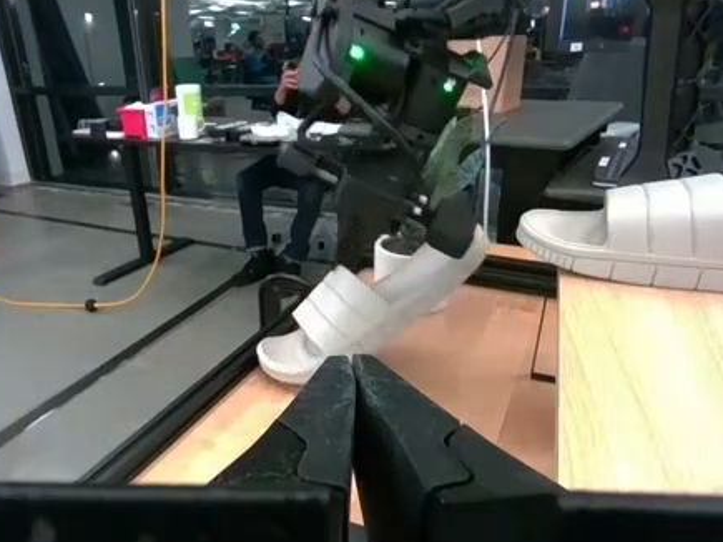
the light grey slide at (668, 236) forward distance from tips along the gripper's axis (metres)	0.25
required lateral move for the light grey slide at (668, 236)	right
